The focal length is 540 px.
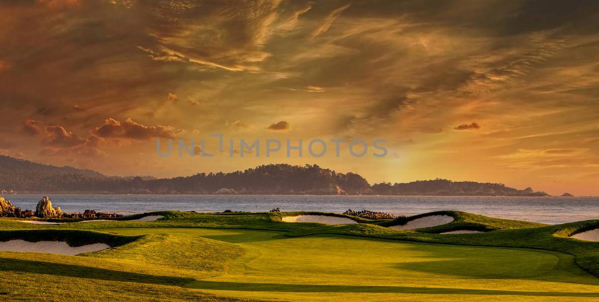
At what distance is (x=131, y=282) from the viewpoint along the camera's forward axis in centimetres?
1376

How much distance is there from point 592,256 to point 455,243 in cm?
846

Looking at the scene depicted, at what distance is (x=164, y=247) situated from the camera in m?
21.6

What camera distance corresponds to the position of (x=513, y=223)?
46.7 m

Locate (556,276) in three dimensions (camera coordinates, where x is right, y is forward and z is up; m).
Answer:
(8.82, 19.20, -4.33)

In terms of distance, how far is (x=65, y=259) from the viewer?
15980 mm

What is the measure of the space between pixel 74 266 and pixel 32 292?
3.48 m

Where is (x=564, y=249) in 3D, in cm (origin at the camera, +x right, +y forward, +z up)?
(1260, 2656, -467)

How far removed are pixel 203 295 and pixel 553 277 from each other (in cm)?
1282

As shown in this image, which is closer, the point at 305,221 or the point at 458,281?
the point at 458,281

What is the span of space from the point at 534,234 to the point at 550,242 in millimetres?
2968

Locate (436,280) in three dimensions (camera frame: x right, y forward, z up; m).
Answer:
(4.29, 17.30, -4.07)

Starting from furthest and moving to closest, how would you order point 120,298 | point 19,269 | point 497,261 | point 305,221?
point 305,221 → point 497,261 → point 19,269 → point 120,298

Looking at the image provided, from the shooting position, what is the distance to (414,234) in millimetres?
33648

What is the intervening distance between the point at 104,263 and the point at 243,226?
25.6m

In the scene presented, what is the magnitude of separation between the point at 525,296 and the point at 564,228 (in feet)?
69.5

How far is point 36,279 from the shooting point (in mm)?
12877

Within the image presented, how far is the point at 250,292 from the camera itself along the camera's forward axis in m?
13.4

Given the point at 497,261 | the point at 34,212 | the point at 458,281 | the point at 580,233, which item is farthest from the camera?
the point at 34,212

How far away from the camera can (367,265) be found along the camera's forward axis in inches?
826

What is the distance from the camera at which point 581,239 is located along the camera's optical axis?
32.7 m

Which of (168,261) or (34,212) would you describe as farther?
(34,212)

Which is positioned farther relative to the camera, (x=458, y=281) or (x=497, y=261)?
(x=497, y=261)
